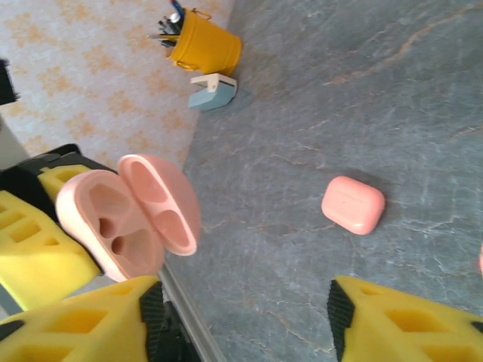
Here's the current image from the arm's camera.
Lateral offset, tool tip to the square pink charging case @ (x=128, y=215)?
4.6 cm to the left
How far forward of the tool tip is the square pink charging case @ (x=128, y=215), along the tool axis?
3.0 cm
